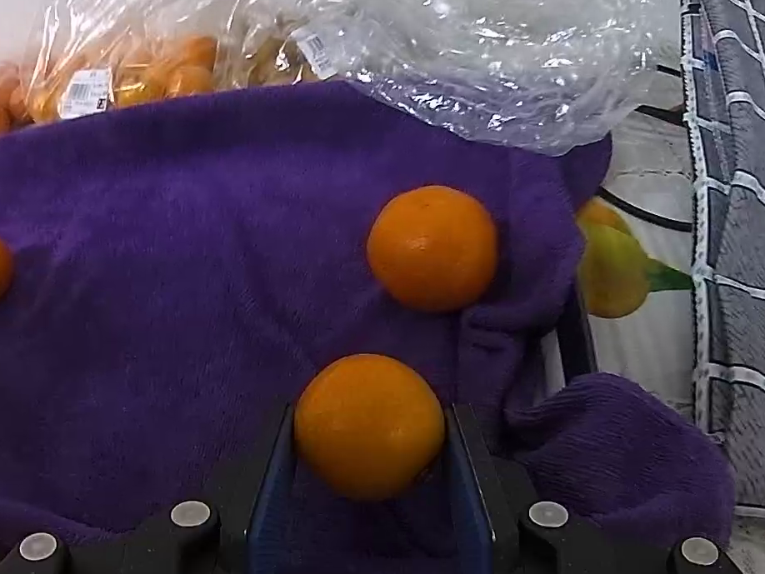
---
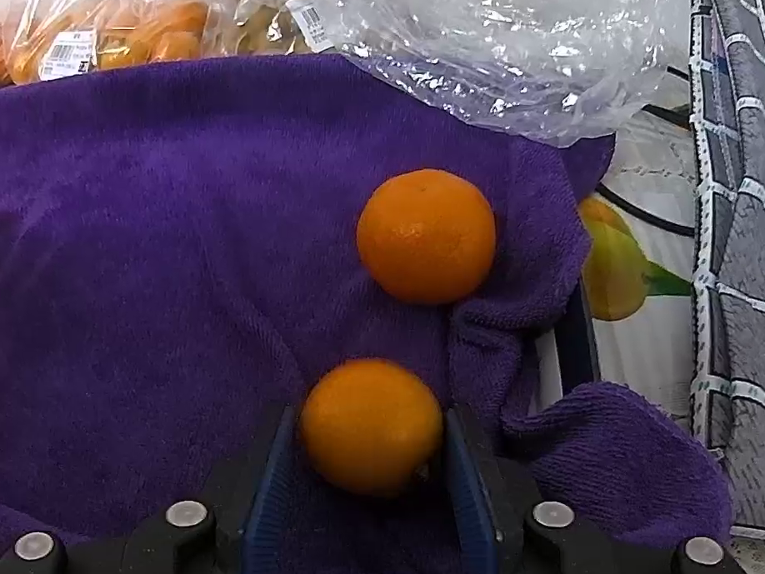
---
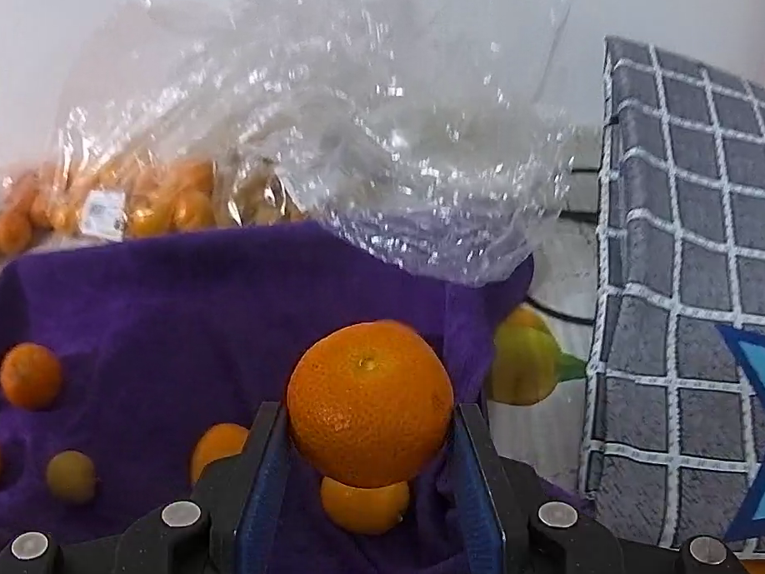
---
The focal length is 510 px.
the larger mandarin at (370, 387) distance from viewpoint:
4 inches
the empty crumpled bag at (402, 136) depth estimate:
12 inches
